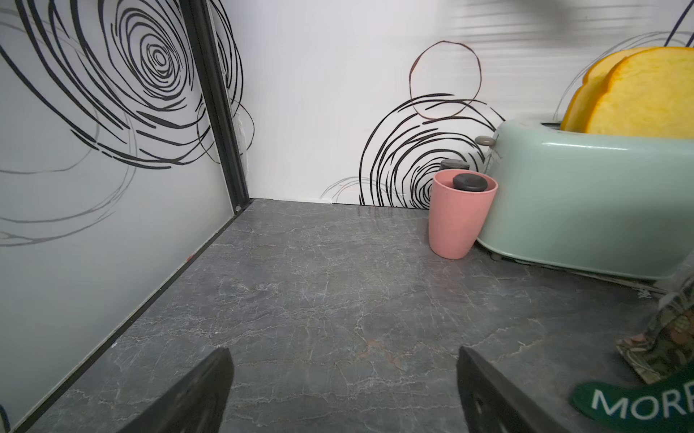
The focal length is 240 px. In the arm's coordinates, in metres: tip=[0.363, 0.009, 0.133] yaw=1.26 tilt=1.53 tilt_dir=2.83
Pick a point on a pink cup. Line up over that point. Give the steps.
Pink cup: at (459, 209)
Going straight down, the gripper lands: below the image
Offset right in the image ≈ 0.142 m
Offset up in the image ≈ 0.209 m
Image right, in the arm's axes = (cos(yaw), sin(yaw)) = (cos(1.26), sin(1.26)) = (0.306, 0.952)
Image up, in the arm's axes = (-sin(yaw), cos(yaw)) = (-0.952, 0.306)
Move = offset right × image right + offset up × image up = 0.142 × (0.306, 0.952) + 0.209 × (-0.952, 0.306) = (-0.156, 0.199) m
New position = tip + move = (0.363, 0.009) + (-0.156, 0.199) = (0.207, 0.208) m
Length of the move = √((-0.156)² + 0.199²) = 0.253 m
Lined up before moving (within 0.02 m)? 0.253 ≥ 0.02, so no
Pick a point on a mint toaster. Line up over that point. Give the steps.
Mint toaster: at (594, 203)
Going straight down, the gripper lands: below the image
Offset right in the image ≈ 0.278 m
Offset up in the image ≈ 0.185 m
Image right, in the arm's axes = (cos(yaw), sin(yaw)) = (cos(1.26), sin(1.26)) = (0.306, 0.952)
Image up, in the arm's axes = (-sin(yaw), cos(yaw)) = (-0.952, 0.306)
Move = offset right × image right + offset up × image up = 0.278 × (0.306, 0.952) + 0.185 × (-0.952, 0.306) = (-0.091, 0.321) m
New position = tip + move = (0.363, 0.009) + (-0.091, 0.321) = (0.272, 0.330) m
Length of the move = √((-0.091)² + 0.321²) = 0.334 m
Lined up before moving (within 0.02 m)? 0.334 ≥ 0.02, so no
